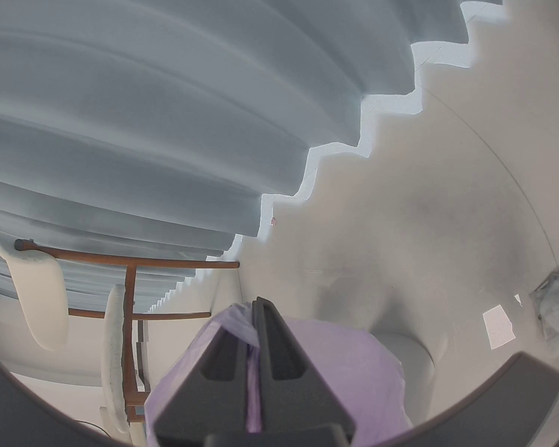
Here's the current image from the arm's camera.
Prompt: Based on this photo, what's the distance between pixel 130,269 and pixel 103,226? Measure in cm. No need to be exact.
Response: 15 cm

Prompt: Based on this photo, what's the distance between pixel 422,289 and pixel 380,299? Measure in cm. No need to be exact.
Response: 8 cm

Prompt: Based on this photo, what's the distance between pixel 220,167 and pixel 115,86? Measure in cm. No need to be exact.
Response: 24 cm

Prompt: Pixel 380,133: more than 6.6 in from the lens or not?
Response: yes

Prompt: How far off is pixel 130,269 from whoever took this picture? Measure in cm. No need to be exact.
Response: 45 cm

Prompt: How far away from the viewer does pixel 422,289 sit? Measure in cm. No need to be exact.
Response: 30 cm

